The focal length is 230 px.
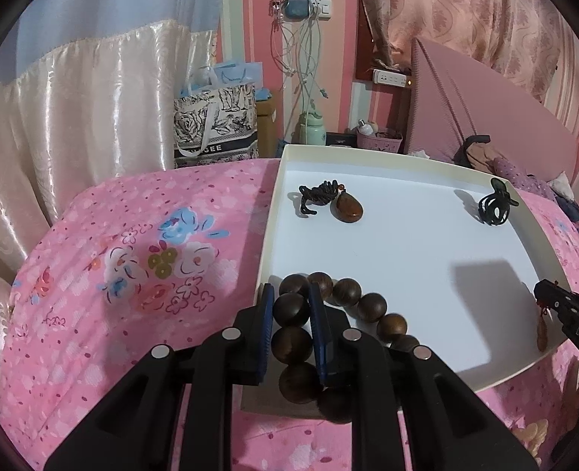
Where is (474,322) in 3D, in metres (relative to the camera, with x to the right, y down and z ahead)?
(0.151, 0.071, 0.134)

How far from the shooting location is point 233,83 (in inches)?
28.34

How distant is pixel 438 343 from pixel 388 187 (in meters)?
0.17

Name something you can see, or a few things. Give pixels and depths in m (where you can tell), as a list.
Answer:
- pink floral bedspread [121,257]: 0.164 m
- knotted black cord [320,194]
- shallow white rectangular tray [403,165]: 0.242 m

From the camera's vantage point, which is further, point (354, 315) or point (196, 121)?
point (196, 121)

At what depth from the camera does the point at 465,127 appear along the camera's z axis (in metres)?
0.75

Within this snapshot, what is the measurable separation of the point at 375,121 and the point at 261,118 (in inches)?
22.49

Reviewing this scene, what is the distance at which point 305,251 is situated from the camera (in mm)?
185

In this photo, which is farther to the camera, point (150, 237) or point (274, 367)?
point (150, 237)

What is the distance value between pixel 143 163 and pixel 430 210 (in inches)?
19.64

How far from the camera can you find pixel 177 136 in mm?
527

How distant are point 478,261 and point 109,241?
0.37 metres

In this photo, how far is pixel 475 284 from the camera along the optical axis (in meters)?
0.16

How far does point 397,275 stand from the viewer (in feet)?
0.55

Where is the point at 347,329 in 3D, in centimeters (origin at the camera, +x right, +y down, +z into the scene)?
(2.1, 3.5, 7.8)

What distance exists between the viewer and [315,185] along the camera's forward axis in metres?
0.24

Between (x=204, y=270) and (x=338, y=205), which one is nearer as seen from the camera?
(x=204, y=270)

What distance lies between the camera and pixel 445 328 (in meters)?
0.14
